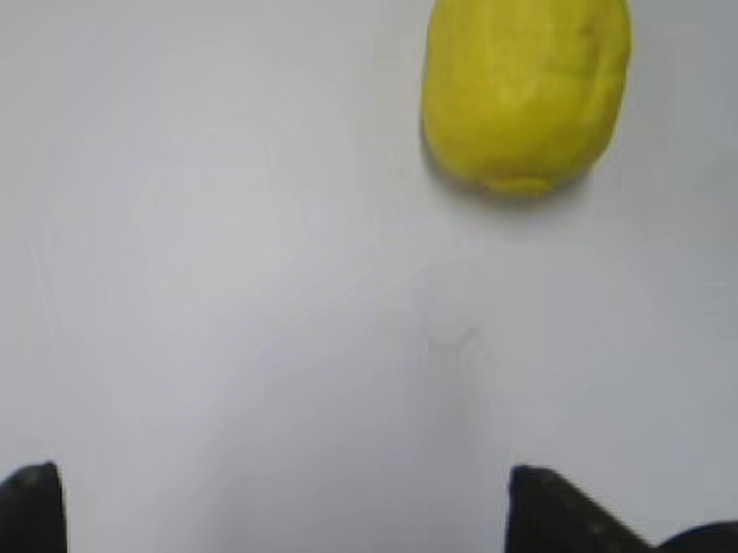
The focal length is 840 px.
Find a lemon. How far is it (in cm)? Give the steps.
Pixel: (525, 54)
Endpoints: (427, 45), (628, 66)
Size in the image = sqrt((628 - 427)^2 + (66 - 45)^2) = 202 px
Physical size ≈ 5.6 cm
Distance from the camera = focal length * physical size / size in the image = 840 * 5.6 / 202 = 23.3 cm
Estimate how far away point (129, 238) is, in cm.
30.4
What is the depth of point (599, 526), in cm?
9.8
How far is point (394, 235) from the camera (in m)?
0.295
